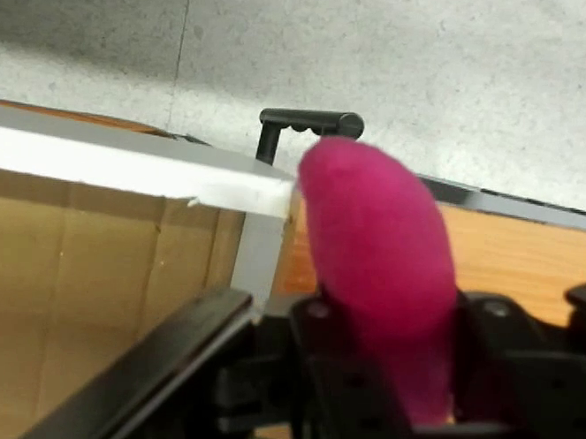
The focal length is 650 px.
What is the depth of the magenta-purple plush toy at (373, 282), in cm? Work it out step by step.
Physical size ≈ 2.9 cm
Edges: (323, 293), (453, 266)
Size in the image = √((453 − 323)² + (293 − 266)²) = 133 px
Depth = focal length × physical size ÷ size in the image = 650 × 2.9 ÷ 133 = 14.2 cm
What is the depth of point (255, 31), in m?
0.787
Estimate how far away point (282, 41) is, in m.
0.794
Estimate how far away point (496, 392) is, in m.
0.098
